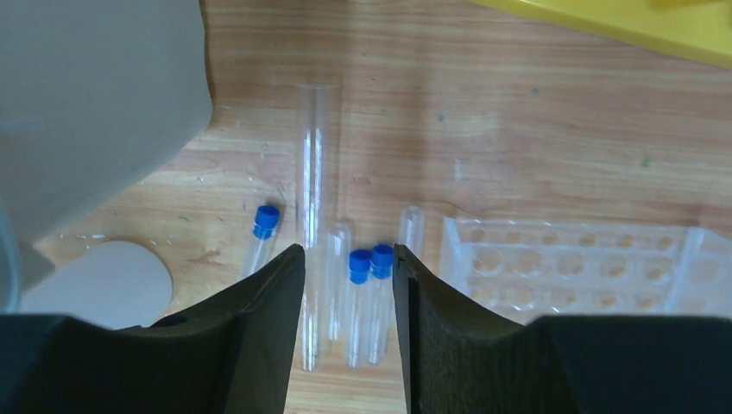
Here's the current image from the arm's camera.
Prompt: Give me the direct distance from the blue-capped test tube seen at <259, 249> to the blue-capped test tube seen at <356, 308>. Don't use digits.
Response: three inches

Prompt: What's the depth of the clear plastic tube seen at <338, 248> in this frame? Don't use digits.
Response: nine inches

